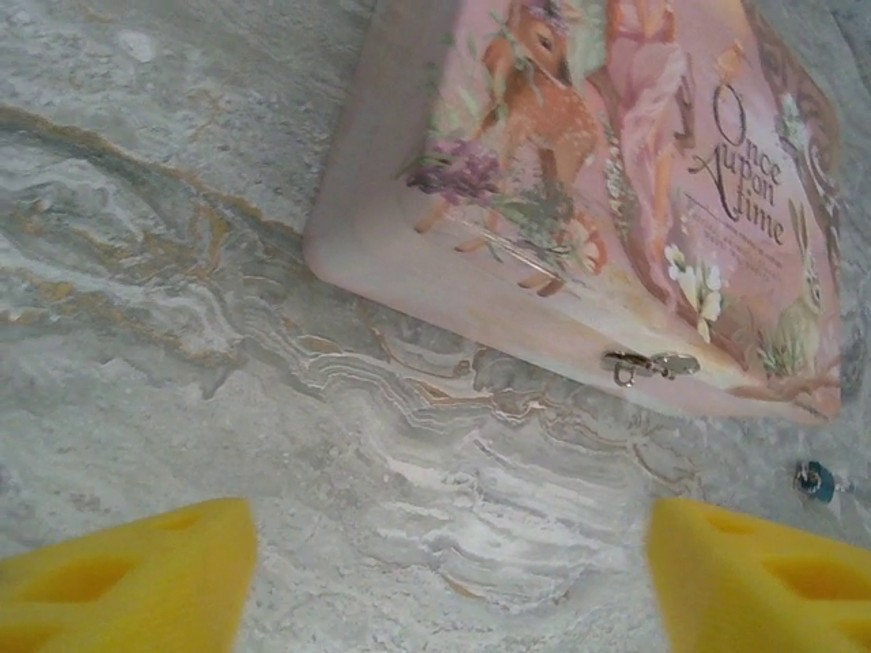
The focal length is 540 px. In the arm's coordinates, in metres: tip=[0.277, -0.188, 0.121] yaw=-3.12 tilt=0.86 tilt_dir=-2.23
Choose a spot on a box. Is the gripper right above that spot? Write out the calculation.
Box: at (588, 187)
Spot straight below the gripper: (262, 480)
Gap right in the picture ≈ 0.065 m
Gap up in the picture ≈ 0.088 m
Picture right, in the arm's axes = (cos(yaw), sin(yaw)) = (cos(-3.12), sin(-3.12)) = (-1.000, -0.022)
Picture up, in the arm's axes = (-sin(yaw), cos(yaw)) = (0.022, -1.000)
Move = gap right × picture right + gap up × picture up = 0.065 × (-1.000, -0.022) + 0.088 × (0.022, -1.000) = (-0.063, -0.089) m
New position = tip + move = (0.277, -0.188) + (-0.063, -0.089) = (0.214, -0.277) m
Length of the move = √((-0.063)² + (-0.089)²) = 0.109 m
Lined up (within 0.02 m)? 0.109 ≥ 0.02, so no
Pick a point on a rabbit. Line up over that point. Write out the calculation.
Rabbit: at (796, 329)
Spot straight below the gripper: (262, 480)
Gap right in the picture ≈ 0.202 m
Gap up in the picture ≈ 0.059 m
Picture right, in the arm's axes = (cos(yaw), sin(yaw)) = (cos(-3.12), sin(-3.12)) = (-1.000, -0.022)
Picture up, in the arm's axes = (-sin(yaw), cos(yaw)) = (0.022, -1.000)
Move = gap right × picture right + gap up × picture up = 0.202 × (-1.000, -0.022) + 0.059 × (0.022, -1.000) = (-0.201, -0.063) m
New position = tip + move = (0.277, -0.188) + (-0.201, -0.063) = (0.076, -0.251) m
Length of the move = √((-0.201)² + (-0.063)²) = 0.211 m
Lined up to begin with (within 0.02 m)? 0.211 ≥ 0.02, so no
